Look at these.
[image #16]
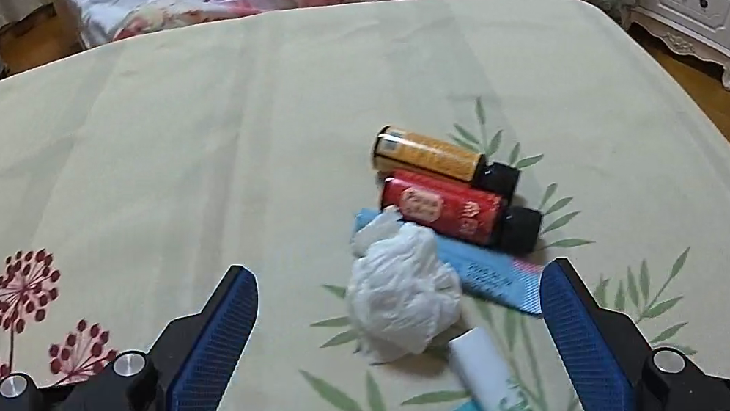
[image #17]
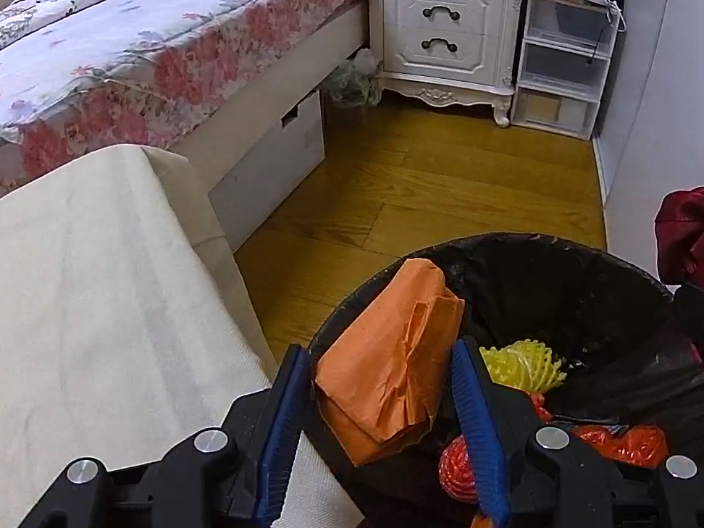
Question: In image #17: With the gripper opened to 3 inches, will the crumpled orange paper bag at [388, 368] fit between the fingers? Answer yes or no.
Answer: Yes

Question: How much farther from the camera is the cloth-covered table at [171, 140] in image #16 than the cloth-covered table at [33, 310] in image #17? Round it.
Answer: 3 inches

